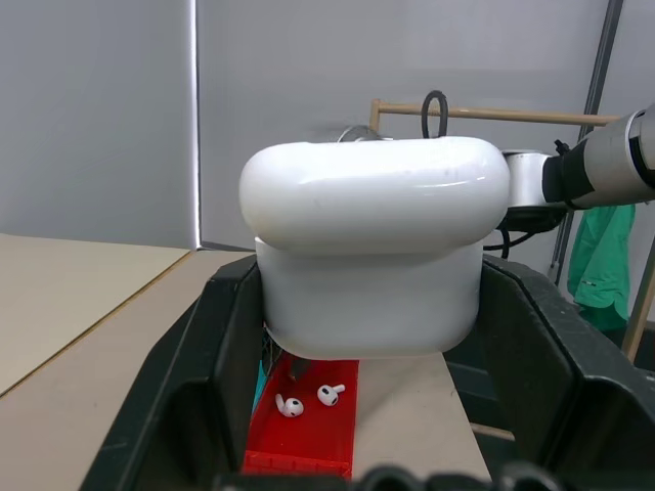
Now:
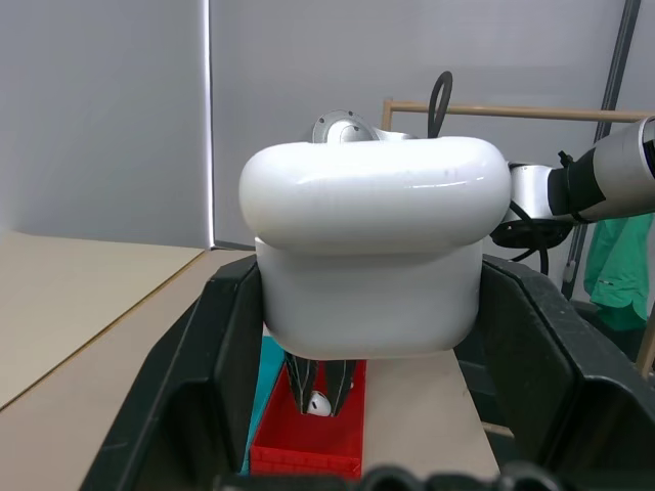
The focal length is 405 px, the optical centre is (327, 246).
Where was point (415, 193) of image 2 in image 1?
moved
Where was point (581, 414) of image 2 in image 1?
on the gripper
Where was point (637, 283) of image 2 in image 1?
[618, 284]
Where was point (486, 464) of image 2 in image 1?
[475, 465]
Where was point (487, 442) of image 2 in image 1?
[475, 443]
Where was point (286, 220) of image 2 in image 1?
moved
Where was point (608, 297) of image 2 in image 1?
[591, 297]
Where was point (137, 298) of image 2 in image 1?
[121, 299]
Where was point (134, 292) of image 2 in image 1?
[118, 293]
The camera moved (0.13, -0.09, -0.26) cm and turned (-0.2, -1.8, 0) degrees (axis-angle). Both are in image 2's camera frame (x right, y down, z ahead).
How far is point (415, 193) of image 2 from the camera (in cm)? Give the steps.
Same point in image 1: it moved, so can't triangulate
Depth by eye ≈ 7.3 cm
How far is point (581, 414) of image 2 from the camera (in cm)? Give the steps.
Same point in image 1: it moves with the camera, so can't triangulate
Depth by eye ≈ 6.0 cm
